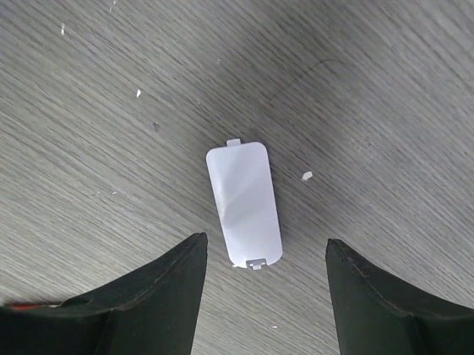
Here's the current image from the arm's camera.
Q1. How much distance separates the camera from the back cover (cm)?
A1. 15.5 cm

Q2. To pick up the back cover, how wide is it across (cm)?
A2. 2.8 cm

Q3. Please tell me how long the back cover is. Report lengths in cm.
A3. 6.4 cm

